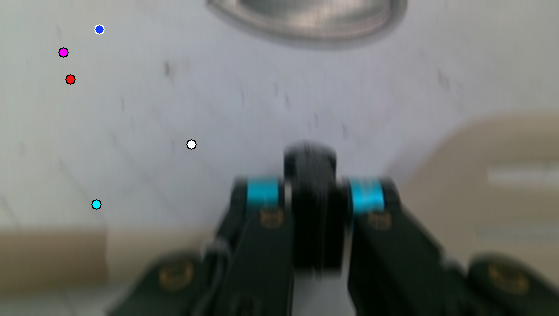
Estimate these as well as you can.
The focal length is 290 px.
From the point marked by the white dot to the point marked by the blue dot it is 85 millimeters.
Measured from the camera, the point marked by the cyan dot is 102 millimeters away.
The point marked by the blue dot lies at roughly 144 millimeters from the camera.
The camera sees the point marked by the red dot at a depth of 127 millimeters.
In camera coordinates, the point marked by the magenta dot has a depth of 134 millimeters.
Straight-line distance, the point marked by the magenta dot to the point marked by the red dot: 19 millimeters.
